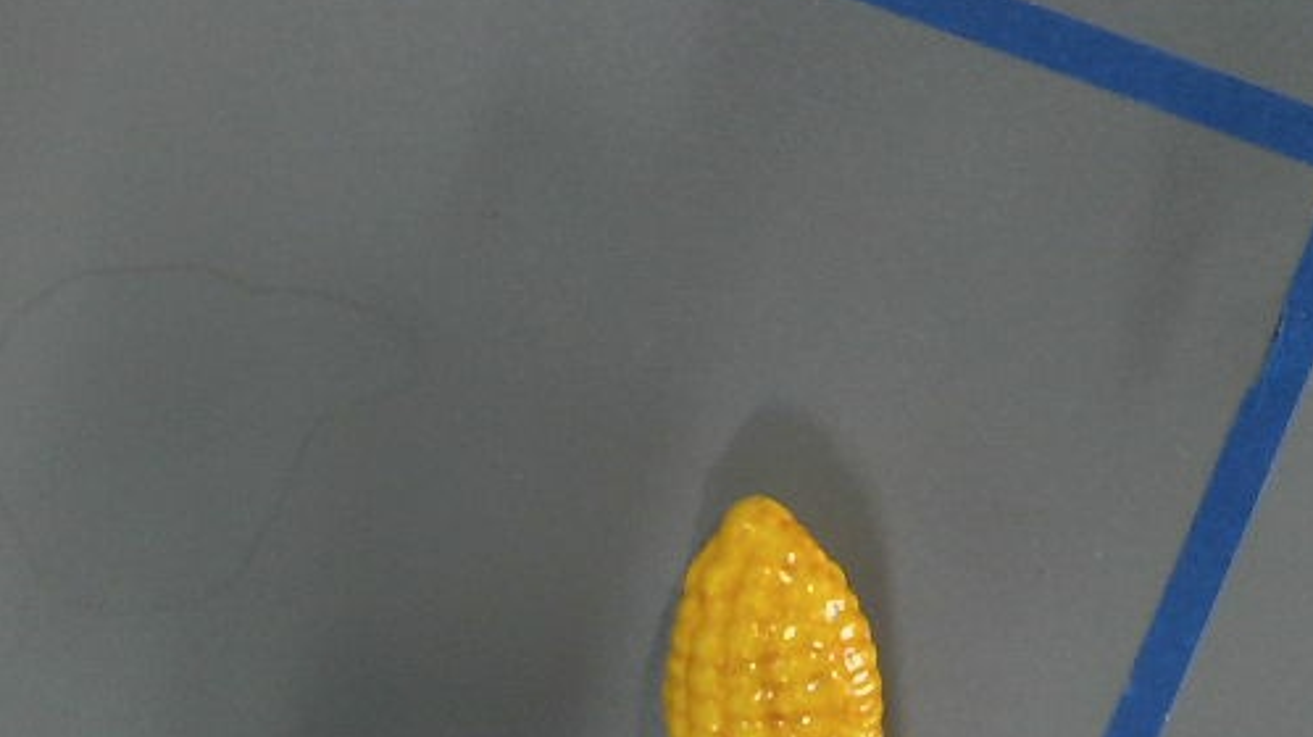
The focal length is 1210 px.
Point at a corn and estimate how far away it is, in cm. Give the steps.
Location: (774, 690)
Edges: (667, 706), (879, 688)
Apparent size = √((879 - 667)² + (706 - 688)²) = 213 px
Physical size ≈ 3.6 cm
Depth = focal length · physical size / apparent size = 1210 · 3.6 / 213 = 20.5 cm
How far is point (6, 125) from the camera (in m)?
0.22
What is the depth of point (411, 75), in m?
0.22
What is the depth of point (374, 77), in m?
0.22
